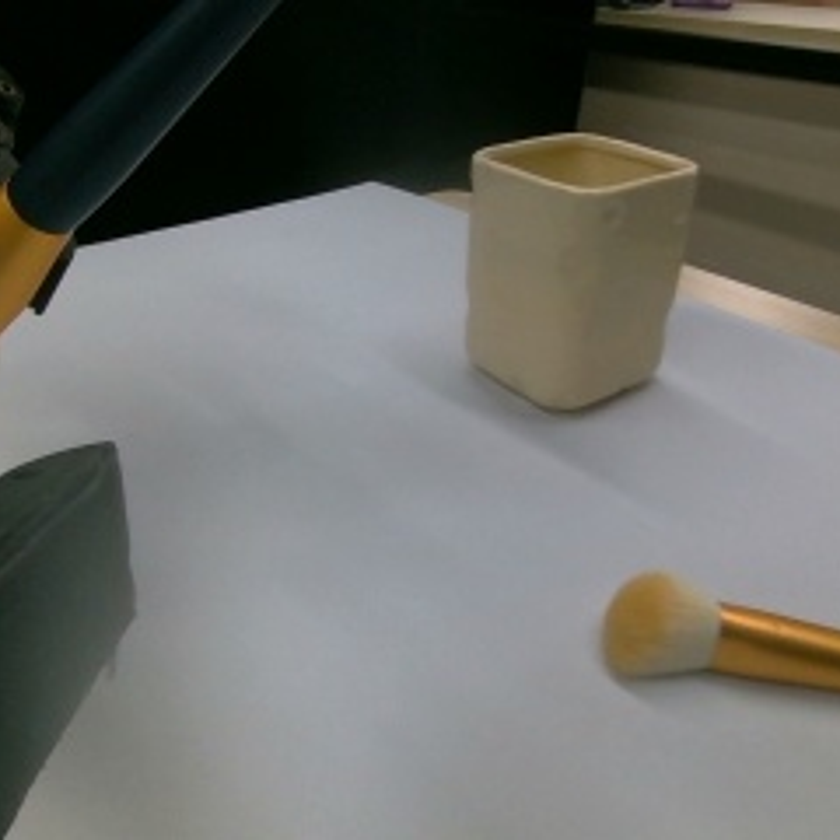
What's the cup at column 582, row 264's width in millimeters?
93 mm
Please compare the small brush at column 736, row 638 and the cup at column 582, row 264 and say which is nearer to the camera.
The small brush
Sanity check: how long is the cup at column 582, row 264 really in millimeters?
139 mm
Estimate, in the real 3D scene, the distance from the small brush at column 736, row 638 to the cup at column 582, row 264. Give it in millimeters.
160 mm
